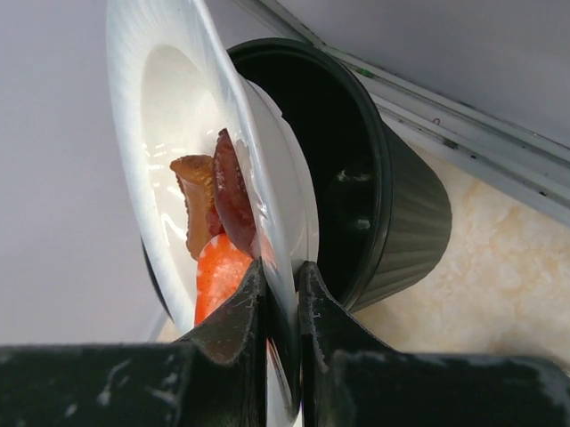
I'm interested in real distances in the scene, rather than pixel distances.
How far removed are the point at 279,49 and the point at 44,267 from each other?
488 mm

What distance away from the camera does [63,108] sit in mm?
466

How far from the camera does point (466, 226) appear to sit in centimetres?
43.9

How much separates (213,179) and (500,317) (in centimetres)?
37.6

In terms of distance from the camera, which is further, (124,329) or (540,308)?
(124,329)

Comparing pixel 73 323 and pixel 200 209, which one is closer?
pixel 200 209

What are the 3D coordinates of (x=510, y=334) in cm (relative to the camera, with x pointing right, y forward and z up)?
(24.3, 40.2, -13.0)

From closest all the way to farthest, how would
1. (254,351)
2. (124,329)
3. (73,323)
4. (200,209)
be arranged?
1. (254,351)
2. (200,209)
3. (73,323)
4. (124,329)

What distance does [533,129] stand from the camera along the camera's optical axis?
42.5 cm

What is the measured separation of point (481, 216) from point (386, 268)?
21.9 centimetres

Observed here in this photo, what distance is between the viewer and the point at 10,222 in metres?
0.499

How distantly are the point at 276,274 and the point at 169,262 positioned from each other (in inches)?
5.69

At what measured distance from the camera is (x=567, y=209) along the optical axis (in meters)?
0.388

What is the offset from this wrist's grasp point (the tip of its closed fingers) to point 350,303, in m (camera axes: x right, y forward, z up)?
(0.037, 0.071, -0.030)

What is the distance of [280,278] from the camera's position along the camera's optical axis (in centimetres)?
11.9

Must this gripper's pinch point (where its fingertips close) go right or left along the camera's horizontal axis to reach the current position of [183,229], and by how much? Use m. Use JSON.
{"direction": "left", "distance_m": 0.063}

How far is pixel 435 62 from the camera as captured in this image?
0.415 meters

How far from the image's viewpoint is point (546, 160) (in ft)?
1.388

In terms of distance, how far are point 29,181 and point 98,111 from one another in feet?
0.397

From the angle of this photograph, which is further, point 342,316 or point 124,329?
point 124,329

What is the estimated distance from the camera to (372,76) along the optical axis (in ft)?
1.816

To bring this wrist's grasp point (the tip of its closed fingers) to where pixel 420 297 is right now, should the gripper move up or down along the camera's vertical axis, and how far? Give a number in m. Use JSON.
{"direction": "down", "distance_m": 0.081}

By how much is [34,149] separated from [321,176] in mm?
355

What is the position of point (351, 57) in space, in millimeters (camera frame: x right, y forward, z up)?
(99, 572, 233)

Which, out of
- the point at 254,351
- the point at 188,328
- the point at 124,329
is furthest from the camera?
the point at 124,329

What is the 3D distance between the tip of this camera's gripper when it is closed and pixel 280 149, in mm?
47

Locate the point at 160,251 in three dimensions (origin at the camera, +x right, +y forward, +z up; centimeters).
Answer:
(-7.9, 24.8, -2.4)
